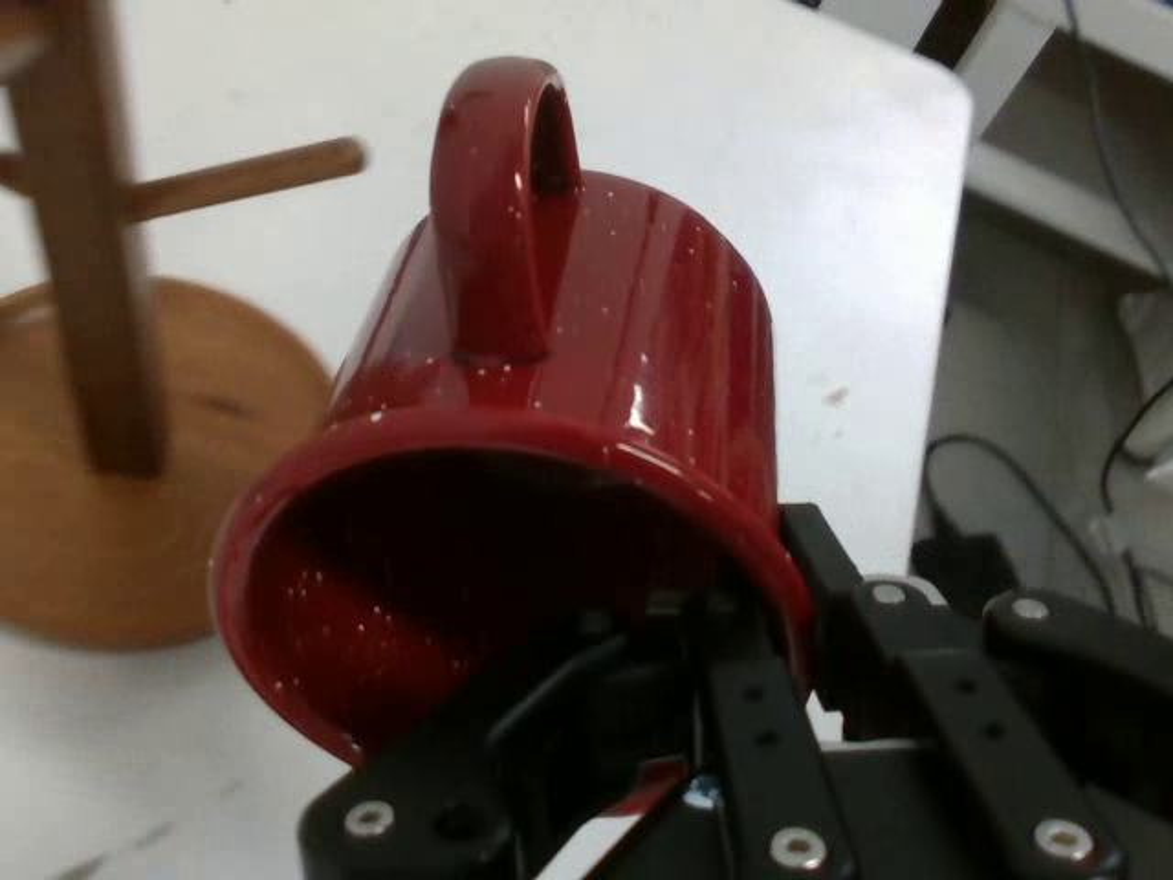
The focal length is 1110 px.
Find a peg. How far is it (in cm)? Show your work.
Location: (239, 180)
Edge pixels: (124, 206), (365, 152)
Apparent size = √((365 - 124)² + (206 - 152)²) = 247 px
Physical size ≈ 6.2 cm
Depth = focal length · physical size / apparent size = 1110 · 6.2 / 247 = 27.9 cm
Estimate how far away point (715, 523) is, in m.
0.15
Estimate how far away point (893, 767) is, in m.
0.11
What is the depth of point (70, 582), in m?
0.35
